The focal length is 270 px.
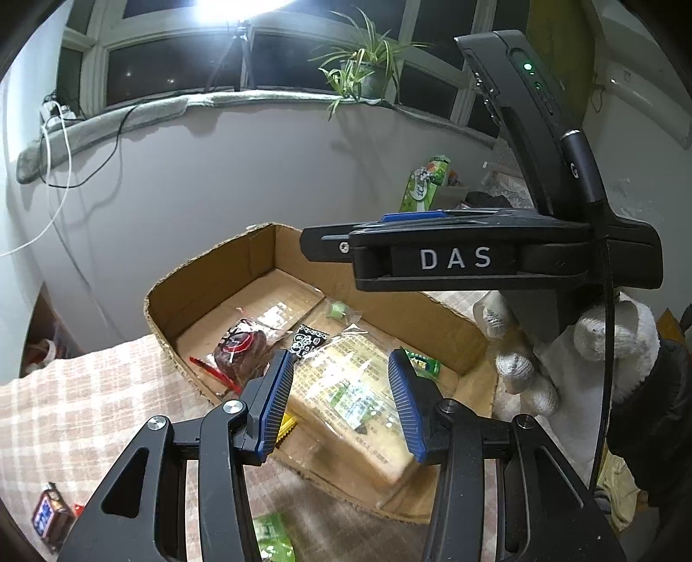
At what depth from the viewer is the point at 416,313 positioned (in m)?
0.236

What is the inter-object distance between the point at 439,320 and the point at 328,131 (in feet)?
1.757

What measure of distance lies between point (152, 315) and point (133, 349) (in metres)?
0.065

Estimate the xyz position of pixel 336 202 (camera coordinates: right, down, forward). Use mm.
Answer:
(-12, -236, 715)

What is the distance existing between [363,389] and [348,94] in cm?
55.2

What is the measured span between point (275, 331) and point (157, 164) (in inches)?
17.72

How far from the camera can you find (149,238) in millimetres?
482

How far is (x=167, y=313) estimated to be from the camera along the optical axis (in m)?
0.194

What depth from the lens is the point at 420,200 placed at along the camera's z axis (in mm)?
786

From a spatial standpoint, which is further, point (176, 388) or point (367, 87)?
point (367, 87)

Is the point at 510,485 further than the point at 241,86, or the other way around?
the point at 241,86

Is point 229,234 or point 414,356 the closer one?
point 414,356

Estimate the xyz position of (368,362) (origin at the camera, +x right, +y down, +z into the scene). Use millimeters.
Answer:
(20, 54, 187)

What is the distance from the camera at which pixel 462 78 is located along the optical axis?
53.32 inches

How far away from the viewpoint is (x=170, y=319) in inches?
7.84

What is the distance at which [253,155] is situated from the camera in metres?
0.507

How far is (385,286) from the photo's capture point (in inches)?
3.08
